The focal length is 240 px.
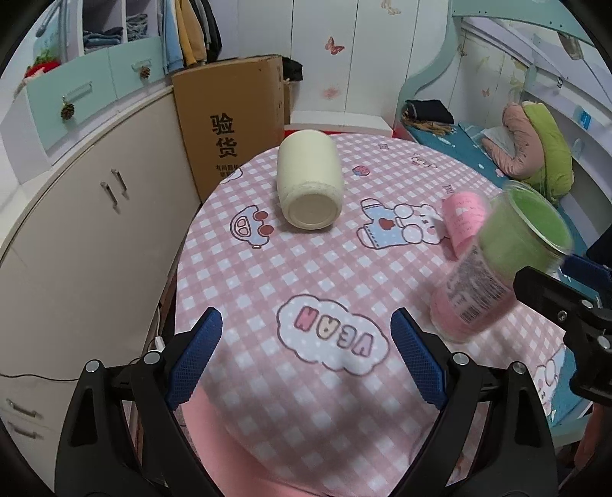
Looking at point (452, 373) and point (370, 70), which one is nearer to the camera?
point (452, 373)

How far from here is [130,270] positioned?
2.158 feet

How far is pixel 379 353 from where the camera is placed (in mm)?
170

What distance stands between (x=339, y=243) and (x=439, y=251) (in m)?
0.120

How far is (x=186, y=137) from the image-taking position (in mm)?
907

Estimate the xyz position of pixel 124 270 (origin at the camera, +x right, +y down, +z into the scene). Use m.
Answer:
(-0.624, 0.084, 0.627)

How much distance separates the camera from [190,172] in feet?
3.455

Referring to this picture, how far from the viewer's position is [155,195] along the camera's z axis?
2.575 ft

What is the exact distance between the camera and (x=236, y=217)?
10.64 inches

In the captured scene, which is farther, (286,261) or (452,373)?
(286,261)

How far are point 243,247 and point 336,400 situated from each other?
17.0 cm

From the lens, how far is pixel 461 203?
0.734 feet

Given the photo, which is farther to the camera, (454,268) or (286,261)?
(286,261)

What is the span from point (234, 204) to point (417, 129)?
141.0 cm

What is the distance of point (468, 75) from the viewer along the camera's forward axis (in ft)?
3.470

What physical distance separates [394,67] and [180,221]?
1.609 m

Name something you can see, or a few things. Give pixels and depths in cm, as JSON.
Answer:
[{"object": "cardboard box", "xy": [229, 119], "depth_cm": 85.2}, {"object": "cream cup", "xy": [308, 179], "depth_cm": 21.1}, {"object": "round table", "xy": [306, 267], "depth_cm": 22.6}]

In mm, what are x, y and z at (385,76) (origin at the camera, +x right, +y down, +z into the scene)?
(533, -1145, 1211)
